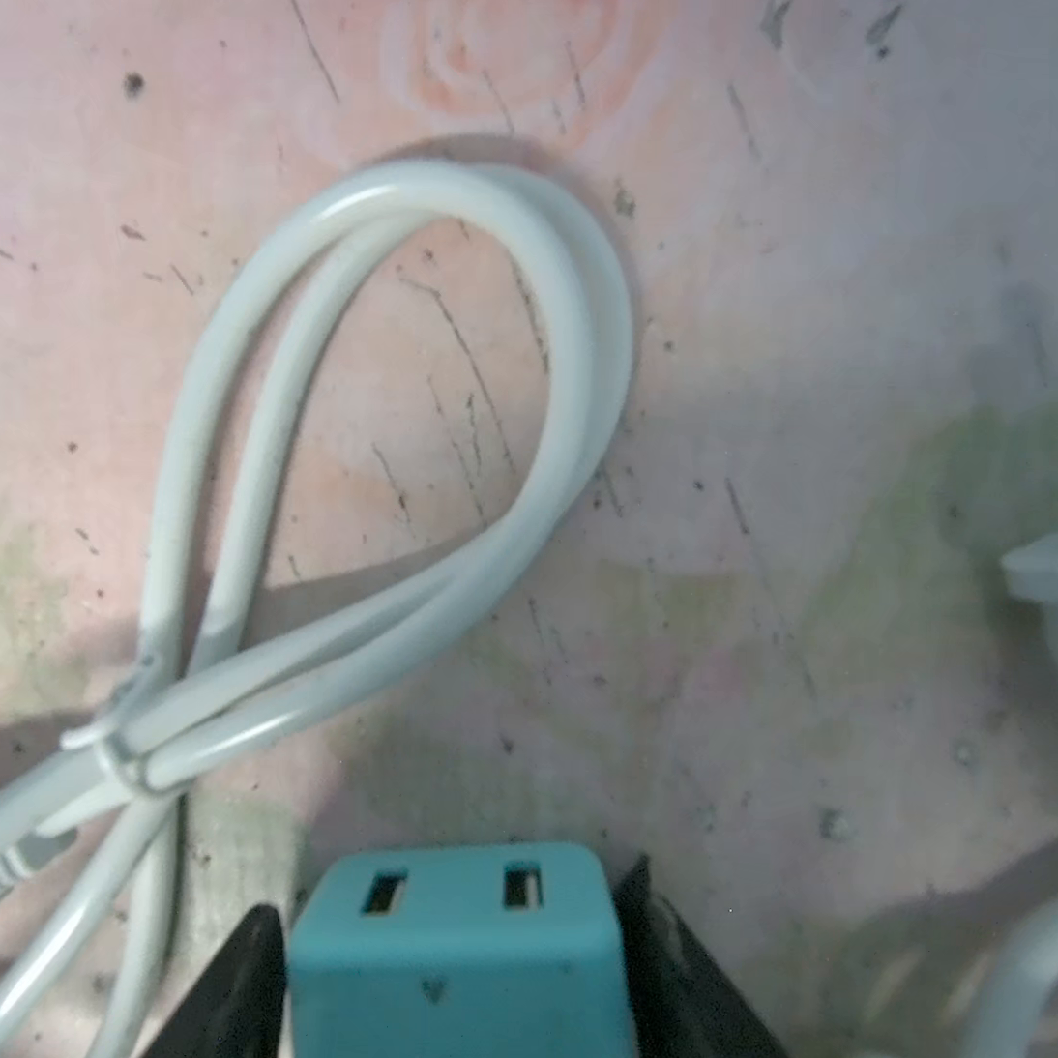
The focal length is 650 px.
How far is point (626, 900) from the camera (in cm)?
9.6
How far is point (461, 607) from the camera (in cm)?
8.8
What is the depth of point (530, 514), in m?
0.089
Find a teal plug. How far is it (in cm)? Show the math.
Position in the image: (459, 1001)
Opposite edges: (289, 979), (625, 979)
Span in the image = 625 - 289 = 336 px
Actual span ~ 3.7 cm
Distance = focal length * actual span / span in the image = 650 * 3.7 / 336 = 7.2 cm
